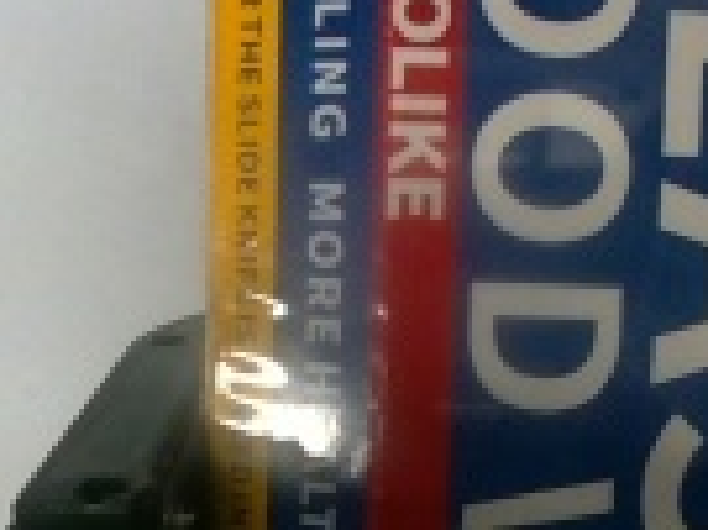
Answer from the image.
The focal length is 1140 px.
deeper of the spot at pixel (x=128, y=165) and the spot at pixel (x=516, y=202)	the spot at pixel (x=128, y=165)
the spot at pixel (x=76, y=181) z distance from camera	6.4 inches
the spot at pixel (x=700, y=139) distance to camera	2.6 inches
the spot at pixel (x=411, y=427) z-depth	2.7 inches
measured depth of the spot at pixel (x=128, y=427)	2.9 inches
